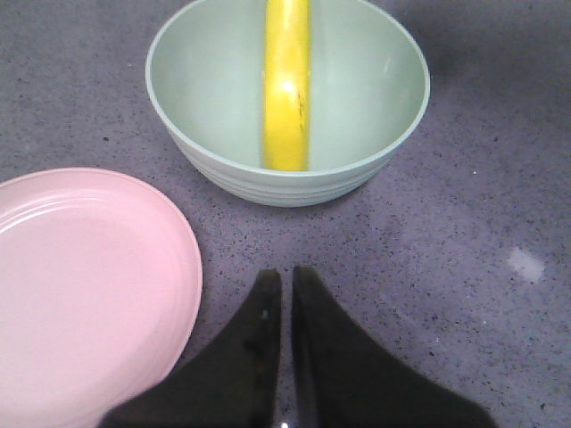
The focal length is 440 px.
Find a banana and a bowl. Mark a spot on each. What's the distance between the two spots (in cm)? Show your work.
Banana: at (286, 61), depth ≈ 34.7 cm
Bowl: at (205, 58), depth ≈ 36.4 cm
Gap across the image ≈ 6.7 cm
Depth gap = 36.4 − 34.7 = 1.7 cm
Straight-line distance = √(gap across the image² + depth gap²) = √(6.7² + 1.7²) = 6.9 cm
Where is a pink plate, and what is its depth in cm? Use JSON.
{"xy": [102, 267], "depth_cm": 31.0}
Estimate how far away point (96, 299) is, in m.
0.297
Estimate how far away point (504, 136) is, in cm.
41.2
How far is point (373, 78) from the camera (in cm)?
36.1
